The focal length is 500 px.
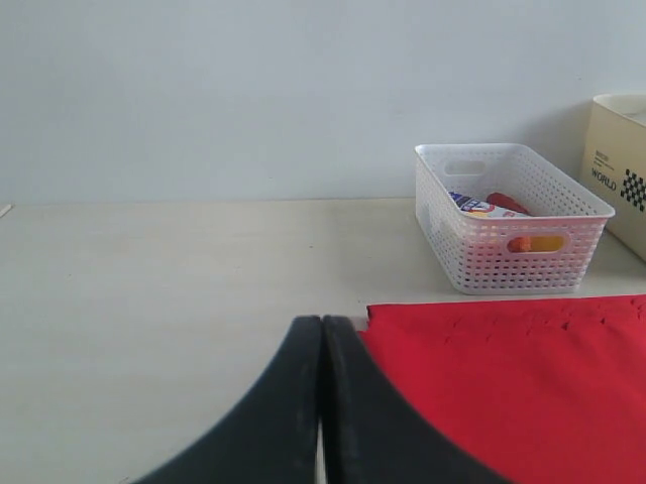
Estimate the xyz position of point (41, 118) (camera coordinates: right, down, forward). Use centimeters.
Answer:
(-34.0, -12.3, 61.1)

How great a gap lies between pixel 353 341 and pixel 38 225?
0.617 meters

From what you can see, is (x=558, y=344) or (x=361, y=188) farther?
(x=361, y=188)

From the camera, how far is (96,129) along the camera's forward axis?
2.039 ft

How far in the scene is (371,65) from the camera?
0.600 metres

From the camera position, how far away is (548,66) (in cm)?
61.2

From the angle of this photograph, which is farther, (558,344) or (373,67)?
(373,67)

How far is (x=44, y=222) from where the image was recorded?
2.027 feet

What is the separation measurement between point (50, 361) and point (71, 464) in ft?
0.358

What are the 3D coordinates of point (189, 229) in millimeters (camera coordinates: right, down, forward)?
(-160, 12, 604)

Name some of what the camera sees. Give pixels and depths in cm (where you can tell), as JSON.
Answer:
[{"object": "basket", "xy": [505, 216]}, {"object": "printed label", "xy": [618, 166], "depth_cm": 57.0}, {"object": "cloth", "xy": [524, 382], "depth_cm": 37.5}]

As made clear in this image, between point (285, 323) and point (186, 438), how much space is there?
0.134 meters

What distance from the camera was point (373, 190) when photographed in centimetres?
68.3

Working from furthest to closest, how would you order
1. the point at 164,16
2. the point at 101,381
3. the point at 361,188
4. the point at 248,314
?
the point at 361,188 > the point at 164,16 > the point at 248,314 > the point at 101,381

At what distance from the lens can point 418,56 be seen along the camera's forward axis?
598 millimetres

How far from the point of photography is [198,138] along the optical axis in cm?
63.3

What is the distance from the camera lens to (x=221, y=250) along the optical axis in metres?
0.557

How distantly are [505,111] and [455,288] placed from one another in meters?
0.272
